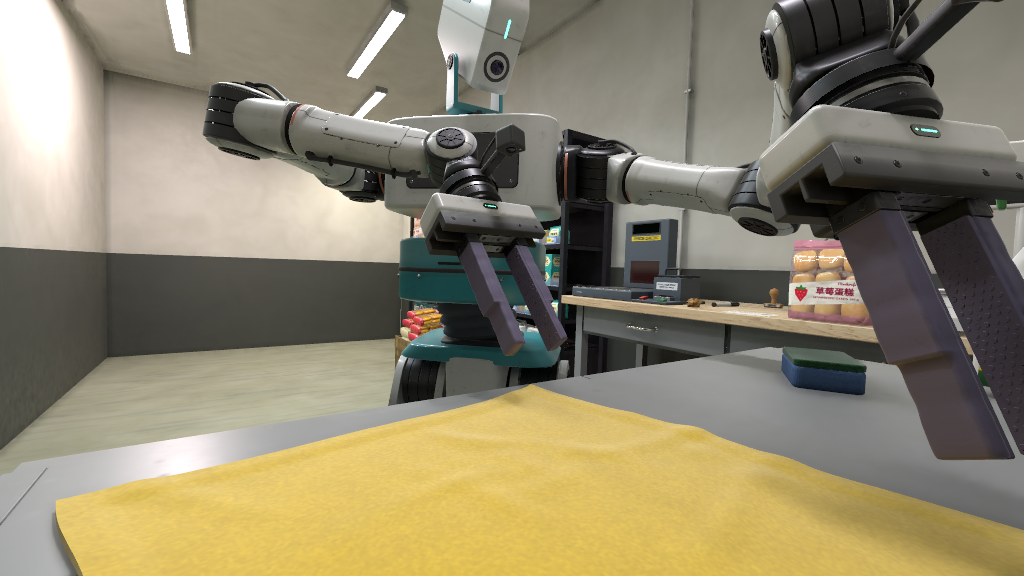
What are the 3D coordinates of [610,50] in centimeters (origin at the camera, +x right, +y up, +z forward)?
(61.1, 147.3, 266.5)

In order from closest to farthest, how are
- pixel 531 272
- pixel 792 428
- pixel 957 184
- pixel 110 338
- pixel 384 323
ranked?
pixel 957 184, pixel 792 428, pixel 531 272, pixel 110 338, pixel 384 323

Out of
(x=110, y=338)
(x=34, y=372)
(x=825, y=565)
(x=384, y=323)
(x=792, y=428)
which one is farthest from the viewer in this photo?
(x=384, y=323)

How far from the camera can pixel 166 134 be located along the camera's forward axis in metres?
4.268

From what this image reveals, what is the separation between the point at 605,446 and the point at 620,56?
282.2 centimetres

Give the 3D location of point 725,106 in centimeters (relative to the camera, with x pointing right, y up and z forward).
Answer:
(102.3, 86.9, 205.8)

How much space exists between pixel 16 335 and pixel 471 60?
3.042 metres

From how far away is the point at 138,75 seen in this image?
410.1 centimetres

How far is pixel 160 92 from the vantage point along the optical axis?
422.5 cm

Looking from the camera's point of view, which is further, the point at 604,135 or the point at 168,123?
the point at 168,123

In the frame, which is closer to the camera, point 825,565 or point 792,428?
point 825,565

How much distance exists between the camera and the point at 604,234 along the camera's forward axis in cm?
262.7

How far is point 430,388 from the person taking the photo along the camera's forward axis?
0.928 meters

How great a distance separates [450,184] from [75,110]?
439.6 centimetres

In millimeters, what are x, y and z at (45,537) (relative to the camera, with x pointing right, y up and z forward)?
(-199, -106, 183)

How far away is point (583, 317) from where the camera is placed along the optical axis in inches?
80.65

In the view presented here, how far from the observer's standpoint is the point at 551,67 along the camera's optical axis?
3.139 metres

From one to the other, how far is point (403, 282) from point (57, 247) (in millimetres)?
3518

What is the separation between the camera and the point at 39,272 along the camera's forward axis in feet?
8.407

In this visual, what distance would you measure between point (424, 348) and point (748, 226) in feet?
2.031

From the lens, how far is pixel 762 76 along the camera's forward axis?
1917mm

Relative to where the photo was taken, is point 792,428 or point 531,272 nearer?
point 792,428

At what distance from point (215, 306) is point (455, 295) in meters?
4.871
